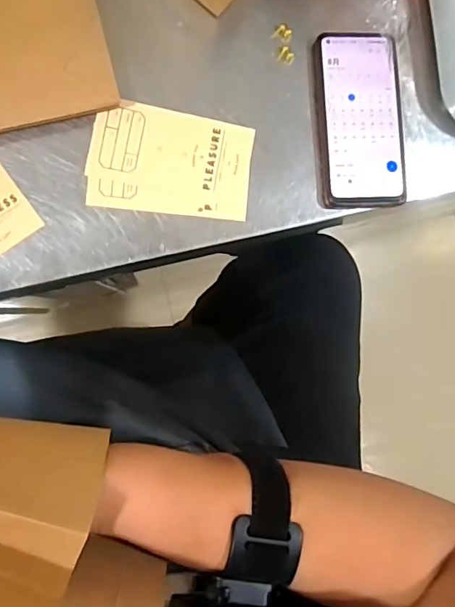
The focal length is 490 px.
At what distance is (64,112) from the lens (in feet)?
1.283

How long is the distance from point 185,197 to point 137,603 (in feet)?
0.979

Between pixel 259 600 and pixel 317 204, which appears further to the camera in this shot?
pixel 317 204

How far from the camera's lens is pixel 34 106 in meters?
0.387

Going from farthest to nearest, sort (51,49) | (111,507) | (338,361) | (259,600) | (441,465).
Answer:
(441,465) → (338,361) → (51,49) → (259,600) → (111,507)

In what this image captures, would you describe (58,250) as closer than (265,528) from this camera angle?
No

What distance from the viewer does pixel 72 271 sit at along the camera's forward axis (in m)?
0.408

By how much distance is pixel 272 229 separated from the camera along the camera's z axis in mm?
439

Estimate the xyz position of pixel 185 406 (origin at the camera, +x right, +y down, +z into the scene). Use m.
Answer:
(-0.039, 0.092, 0.454)

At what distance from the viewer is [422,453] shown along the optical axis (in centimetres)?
152.5

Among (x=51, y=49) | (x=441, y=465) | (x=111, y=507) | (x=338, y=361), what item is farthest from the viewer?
(x=441, y=465)

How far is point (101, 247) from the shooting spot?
412 millimetres

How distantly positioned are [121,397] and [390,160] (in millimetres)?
328

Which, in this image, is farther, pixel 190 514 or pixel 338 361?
pixel 338 361

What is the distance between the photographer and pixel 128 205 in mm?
419

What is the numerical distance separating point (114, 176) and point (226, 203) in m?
0.100

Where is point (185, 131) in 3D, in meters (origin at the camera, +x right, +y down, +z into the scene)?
(-0.038, -0.154, 0.425)

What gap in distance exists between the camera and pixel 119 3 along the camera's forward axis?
42.2 cm

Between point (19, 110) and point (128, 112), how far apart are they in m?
0.089

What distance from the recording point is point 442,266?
139.6 centimetres

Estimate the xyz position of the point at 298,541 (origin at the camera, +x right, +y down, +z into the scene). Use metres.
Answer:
(0.035, 0.118, 0.256)

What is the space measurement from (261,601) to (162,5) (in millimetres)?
464

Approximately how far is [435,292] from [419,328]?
11.7cm
